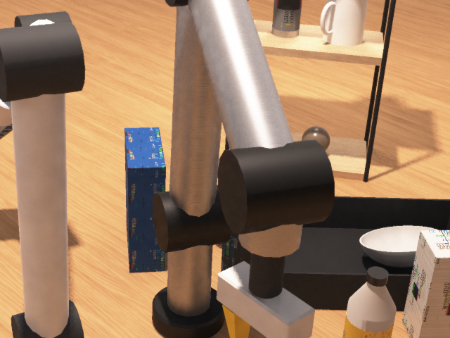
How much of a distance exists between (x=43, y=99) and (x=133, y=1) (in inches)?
86.20

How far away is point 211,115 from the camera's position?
102.9 centimetres

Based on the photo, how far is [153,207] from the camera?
46.18 inches

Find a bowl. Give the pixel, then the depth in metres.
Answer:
(393,243), 1.450 metres

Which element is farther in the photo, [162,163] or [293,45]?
[293,45]

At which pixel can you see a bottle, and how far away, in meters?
[370, 308], 1.062 meters

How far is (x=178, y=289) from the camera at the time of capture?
3.889 feet

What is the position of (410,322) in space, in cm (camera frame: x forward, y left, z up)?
(123.1, -30.6, -25.3)

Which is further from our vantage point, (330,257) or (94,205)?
(94,205)

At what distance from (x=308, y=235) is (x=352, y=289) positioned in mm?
233

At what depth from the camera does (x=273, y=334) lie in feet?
2.823

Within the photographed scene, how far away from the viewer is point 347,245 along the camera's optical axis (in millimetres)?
1466

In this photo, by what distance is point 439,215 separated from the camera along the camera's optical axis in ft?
4.955

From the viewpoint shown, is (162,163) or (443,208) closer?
(162,163)

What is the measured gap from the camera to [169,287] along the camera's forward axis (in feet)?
3.944

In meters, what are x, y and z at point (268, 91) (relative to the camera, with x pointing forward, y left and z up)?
(0.839, -0.049, 0.086)

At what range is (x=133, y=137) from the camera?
1.357 m

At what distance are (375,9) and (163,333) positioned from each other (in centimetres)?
206.0

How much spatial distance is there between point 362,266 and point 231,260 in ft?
0.937
